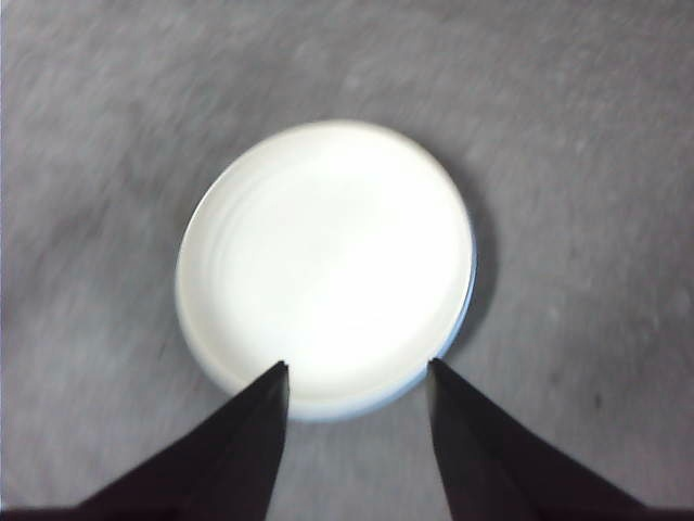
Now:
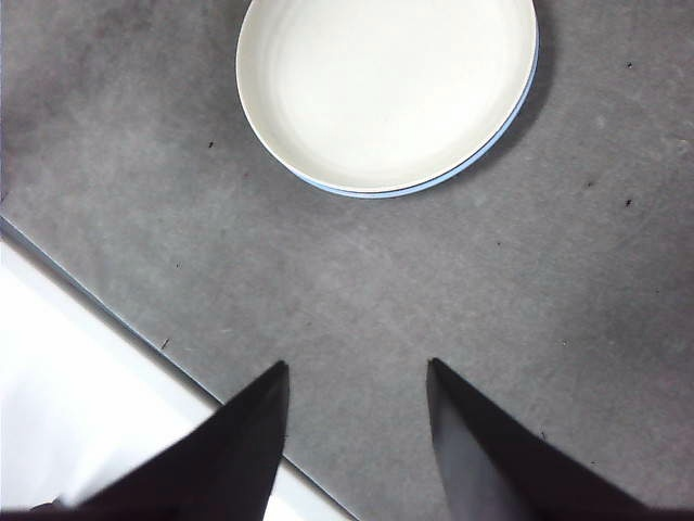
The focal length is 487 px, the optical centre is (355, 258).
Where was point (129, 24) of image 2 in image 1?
[82, 231]
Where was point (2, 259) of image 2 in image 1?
out of view
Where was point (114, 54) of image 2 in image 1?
[67, 262]
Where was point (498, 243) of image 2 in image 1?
hidden
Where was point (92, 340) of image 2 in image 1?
out of view
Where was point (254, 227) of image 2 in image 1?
hidden
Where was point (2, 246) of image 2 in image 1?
out of view
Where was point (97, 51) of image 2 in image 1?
[51, 259]
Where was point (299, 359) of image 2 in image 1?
out of view
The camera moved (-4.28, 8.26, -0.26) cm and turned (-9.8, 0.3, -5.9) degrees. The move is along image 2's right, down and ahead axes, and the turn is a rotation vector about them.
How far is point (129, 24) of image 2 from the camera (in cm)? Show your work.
Match in image 1: (82, 231)
Lens distortion: small
Corrected for the turn = (82, 231) rotated by (9.8, -0.3, 5.9) degrees = (79, 116)
Shift in y = 116 − 24 = 92 px
Pixels from centre = 116 − 258 = -142 px
Depth = (focal length × move down − pixels from centre × move ahead) ÷ shift = (487 × 8.26 − (-142) × (-0.26)) ÷ 92 = (4022.62 − 36.92) ÷ 92 = 3985.7 ÷ 92 = 43.3 cm
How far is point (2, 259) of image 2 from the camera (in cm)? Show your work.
Match in image 1: out of view, so can't triangulate
Depth by eye ≈ 41.7 cm
